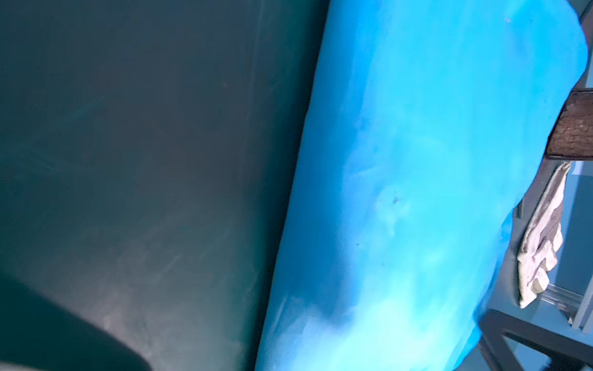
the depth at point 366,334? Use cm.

roughly 13.0 cm

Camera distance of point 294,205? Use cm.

roughly 10.2 cm

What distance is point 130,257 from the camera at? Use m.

roughly 0.077 m

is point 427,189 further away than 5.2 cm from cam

yes

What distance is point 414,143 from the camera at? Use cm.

roughly 10.7 cm

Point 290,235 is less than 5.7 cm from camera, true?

no

